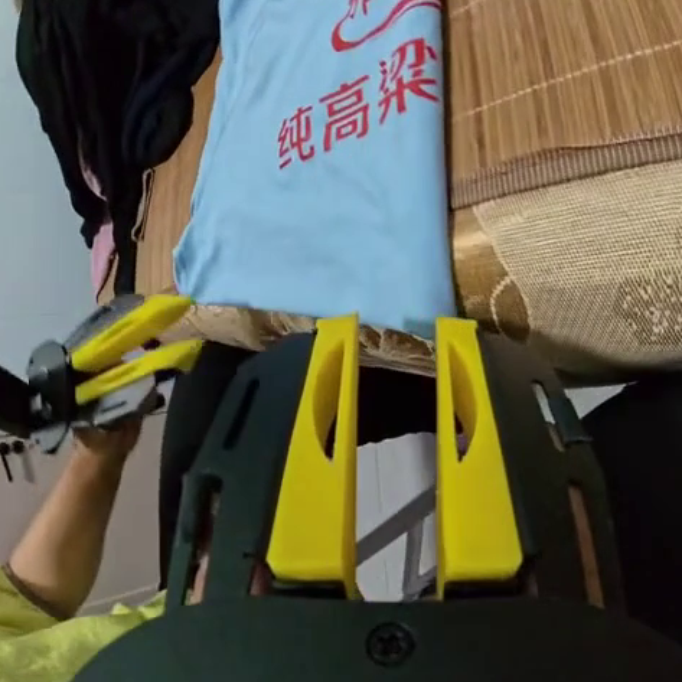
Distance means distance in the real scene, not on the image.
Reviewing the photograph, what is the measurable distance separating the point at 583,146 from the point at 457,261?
4.01 inches

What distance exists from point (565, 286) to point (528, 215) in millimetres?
44

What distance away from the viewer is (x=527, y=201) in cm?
19.4

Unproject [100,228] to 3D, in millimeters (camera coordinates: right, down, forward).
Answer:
(-882, -396, 1296)

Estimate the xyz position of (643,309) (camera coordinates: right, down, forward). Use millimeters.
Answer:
(149, -16, 161)

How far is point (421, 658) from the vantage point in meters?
0.043

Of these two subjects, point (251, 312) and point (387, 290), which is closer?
point (387, 290)

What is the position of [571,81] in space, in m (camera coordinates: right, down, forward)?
(0.116, -0.138, 0.161)

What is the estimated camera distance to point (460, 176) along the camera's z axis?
0.742 feet

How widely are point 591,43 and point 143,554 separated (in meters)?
2.962

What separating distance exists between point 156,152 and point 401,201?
731mm

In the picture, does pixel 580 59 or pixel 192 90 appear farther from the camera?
pixel 192 90

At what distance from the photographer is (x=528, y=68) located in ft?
0.591

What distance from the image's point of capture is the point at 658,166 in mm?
135

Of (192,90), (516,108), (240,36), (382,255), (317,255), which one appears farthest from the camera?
(192,90)

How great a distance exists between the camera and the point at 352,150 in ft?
0.928

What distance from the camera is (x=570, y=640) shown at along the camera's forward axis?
4.0 cm

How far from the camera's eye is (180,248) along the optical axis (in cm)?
53.3

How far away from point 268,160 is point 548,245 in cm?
28.3

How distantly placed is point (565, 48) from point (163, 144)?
0.777m

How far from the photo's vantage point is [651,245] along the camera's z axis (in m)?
0.146

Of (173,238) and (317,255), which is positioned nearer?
(317,255)

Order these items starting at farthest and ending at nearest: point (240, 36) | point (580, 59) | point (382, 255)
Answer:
point (240, 36) → point (382, 255) → point (580, 59)
